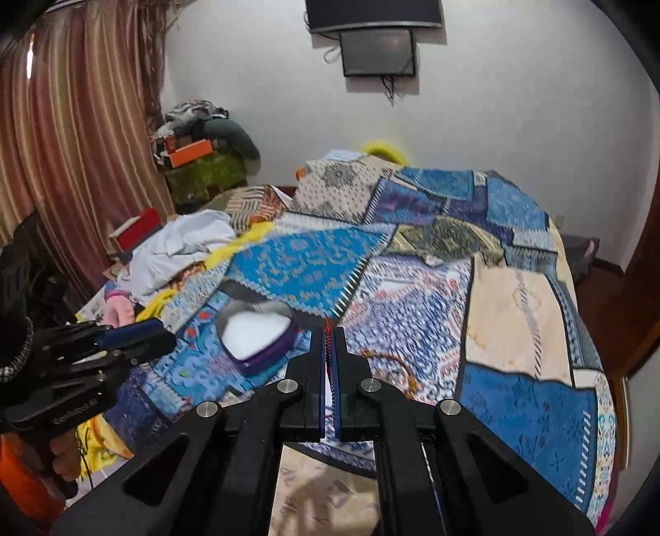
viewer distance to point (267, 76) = 50.3 in
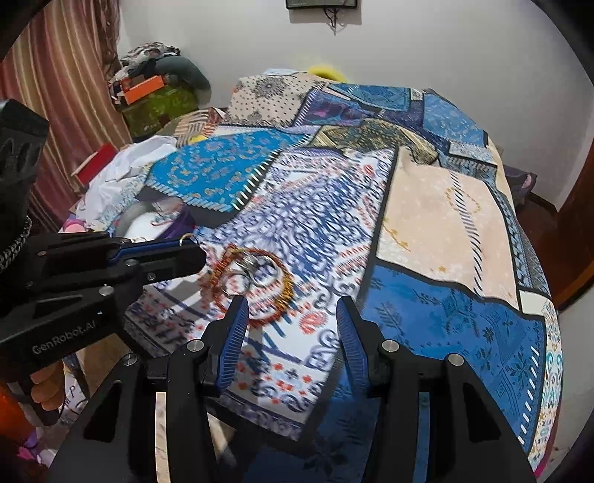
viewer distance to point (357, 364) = 3.0 in
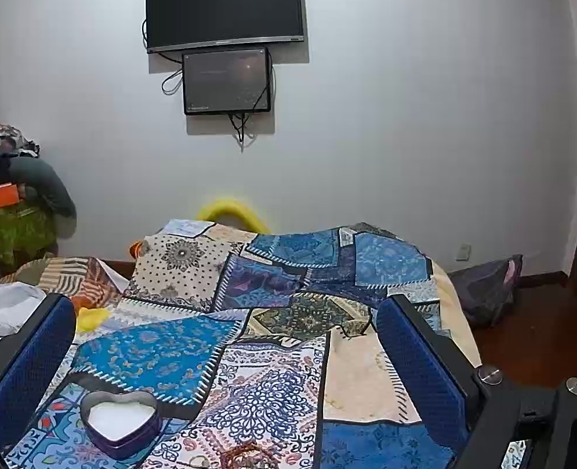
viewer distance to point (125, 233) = 70.1 in
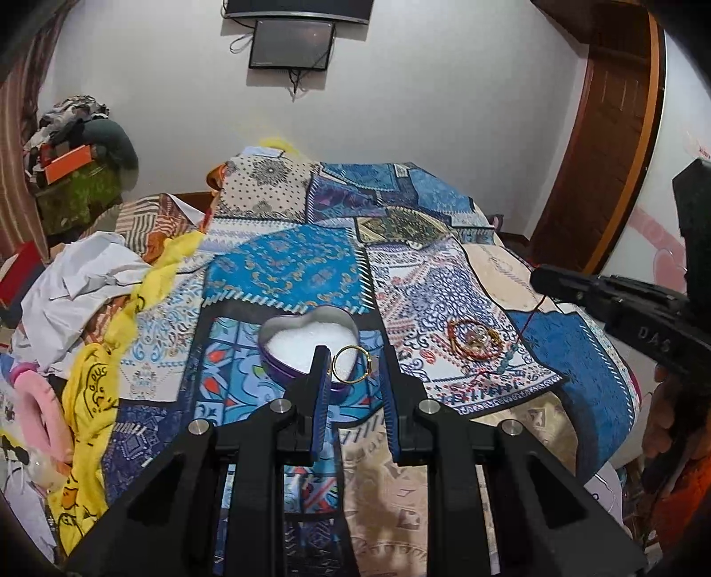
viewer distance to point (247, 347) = 10.4 in
